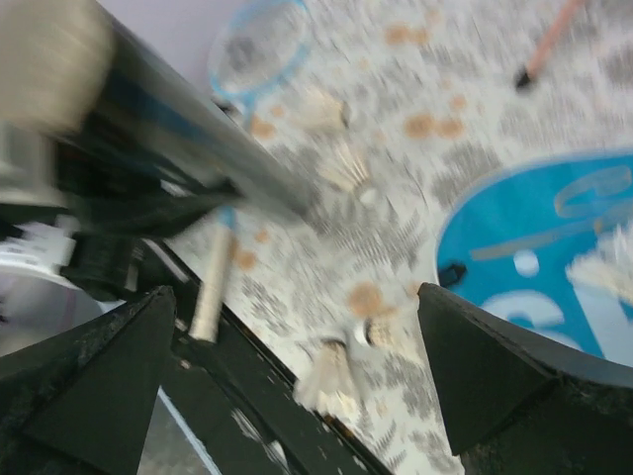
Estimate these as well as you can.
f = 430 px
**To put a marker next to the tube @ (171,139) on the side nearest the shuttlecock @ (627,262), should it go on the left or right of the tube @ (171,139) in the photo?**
right

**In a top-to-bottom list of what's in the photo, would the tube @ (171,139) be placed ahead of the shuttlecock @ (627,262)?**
yes

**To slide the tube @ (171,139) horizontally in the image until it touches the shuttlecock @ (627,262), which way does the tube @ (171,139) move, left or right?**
right

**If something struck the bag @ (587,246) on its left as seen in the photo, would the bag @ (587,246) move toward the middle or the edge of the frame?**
the edge

